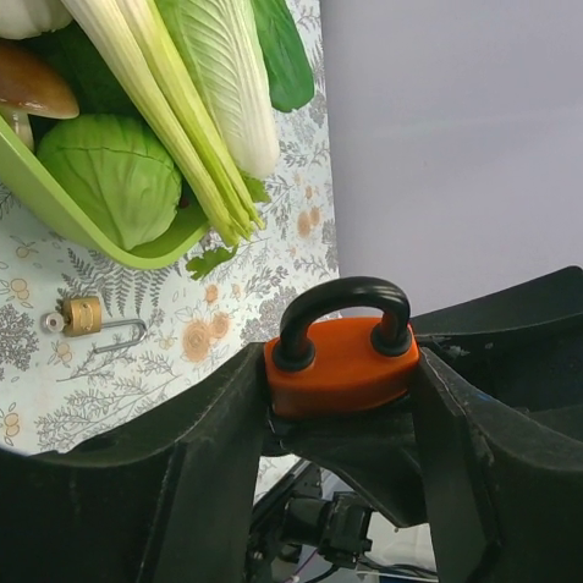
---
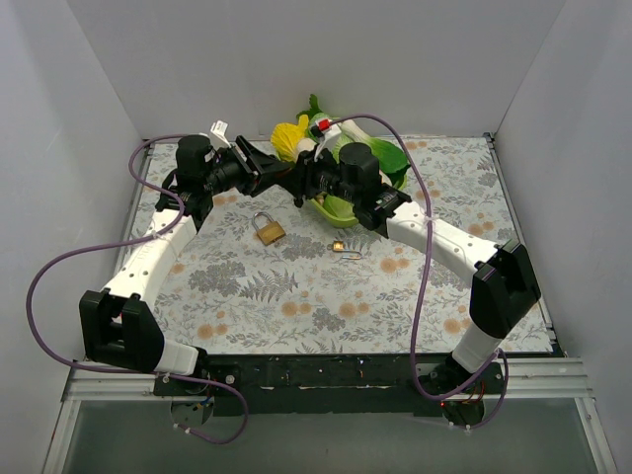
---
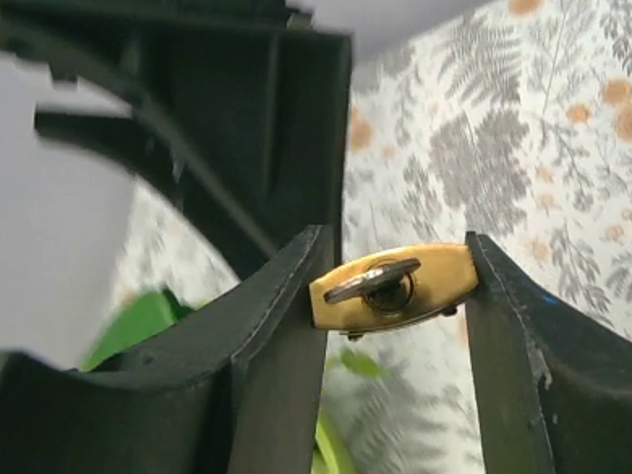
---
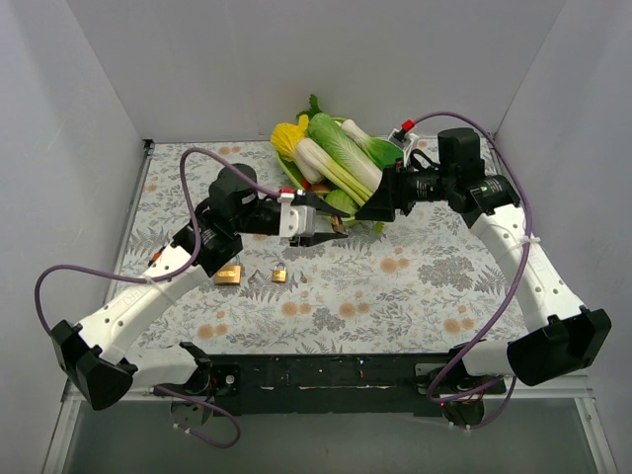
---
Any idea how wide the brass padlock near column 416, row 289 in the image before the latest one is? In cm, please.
1.4 cm

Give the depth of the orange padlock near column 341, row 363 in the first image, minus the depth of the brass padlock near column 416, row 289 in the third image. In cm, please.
2.4 cm

